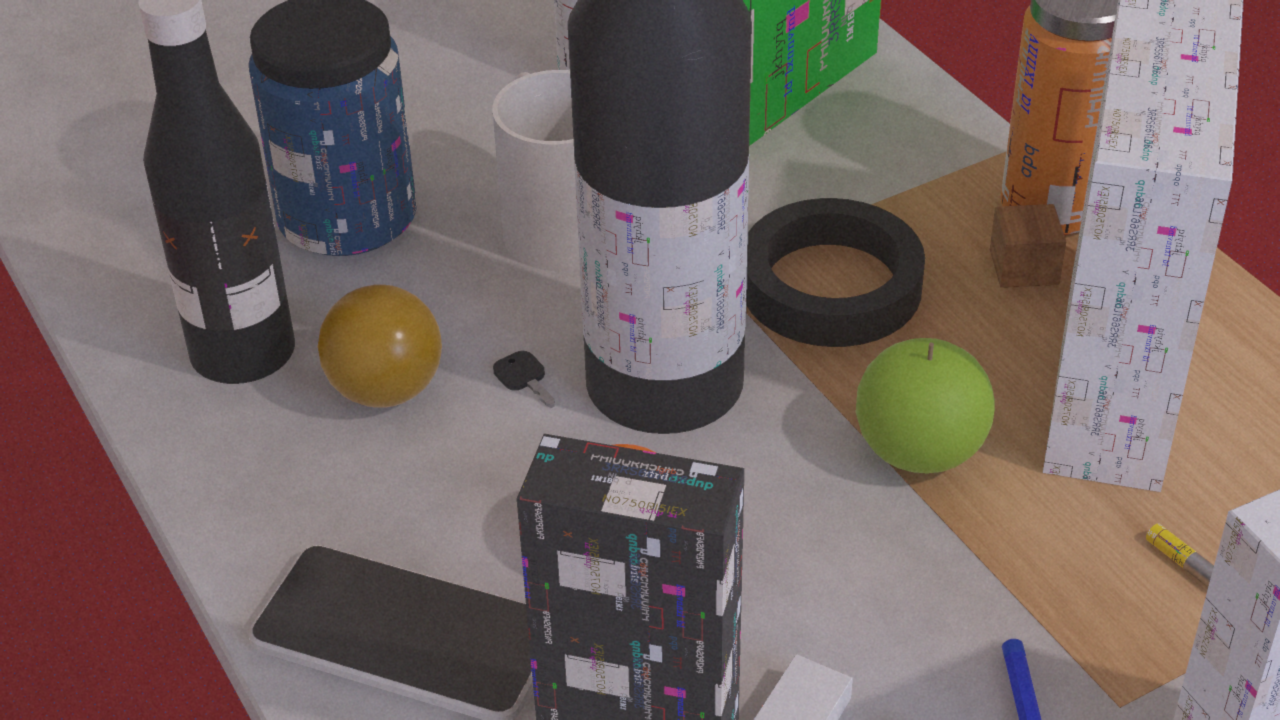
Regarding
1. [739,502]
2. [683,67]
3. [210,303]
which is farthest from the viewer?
[210,303]

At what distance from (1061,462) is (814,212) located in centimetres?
22.7

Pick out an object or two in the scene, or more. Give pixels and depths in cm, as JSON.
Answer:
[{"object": "block", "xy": [1027, 245], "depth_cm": 113.7}, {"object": "key", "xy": [523, 374], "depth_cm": 110.9}]

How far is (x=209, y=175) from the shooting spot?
1.019 meters

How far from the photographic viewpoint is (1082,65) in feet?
3.622

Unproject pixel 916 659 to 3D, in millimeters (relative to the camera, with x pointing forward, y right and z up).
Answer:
(961, 133, -144)

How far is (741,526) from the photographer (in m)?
0.833

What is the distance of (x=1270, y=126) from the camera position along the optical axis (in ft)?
8.547

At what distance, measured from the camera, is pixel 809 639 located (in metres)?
0.972

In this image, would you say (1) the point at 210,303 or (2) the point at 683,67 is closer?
(2) the point at 683,67

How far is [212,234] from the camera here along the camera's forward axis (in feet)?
3.415

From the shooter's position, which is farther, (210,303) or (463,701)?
(210,303)

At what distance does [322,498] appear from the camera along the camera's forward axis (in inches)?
41.24

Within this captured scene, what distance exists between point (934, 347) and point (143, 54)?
0.622 meters

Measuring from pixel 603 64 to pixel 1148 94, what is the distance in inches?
10.21

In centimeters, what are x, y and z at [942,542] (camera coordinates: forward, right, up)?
(101.6, 15.4, -9.3)

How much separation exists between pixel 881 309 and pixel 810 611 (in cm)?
20.5

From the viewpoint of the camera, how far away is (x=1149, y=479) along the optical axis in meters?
1.033
